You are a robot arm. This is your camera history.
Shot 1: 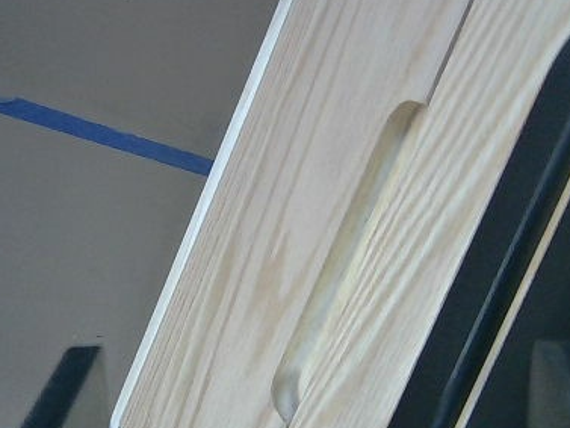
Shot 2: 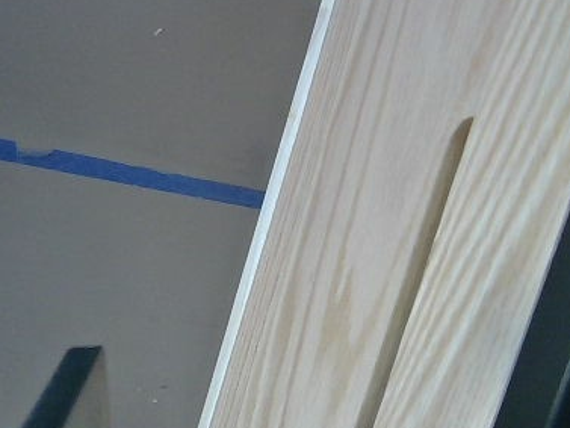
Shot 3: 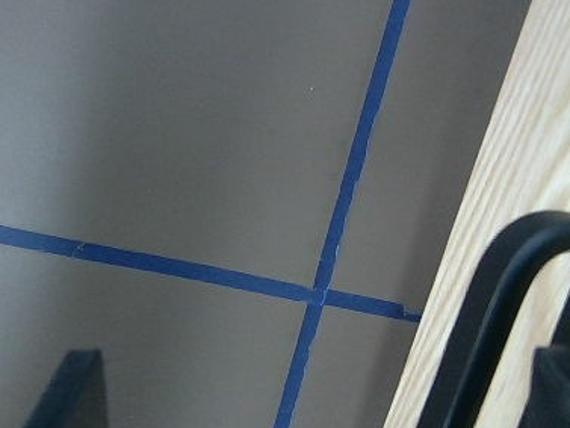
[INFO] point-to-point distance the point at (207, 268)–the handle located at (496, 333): 27 cm
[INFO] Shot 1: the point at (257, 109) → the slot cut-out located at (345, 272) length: 14 cm
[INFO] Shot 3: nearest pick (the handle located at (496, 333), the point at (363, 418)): the handle located at (496, 333)
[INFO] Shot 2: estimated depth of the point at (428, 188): 24 cm
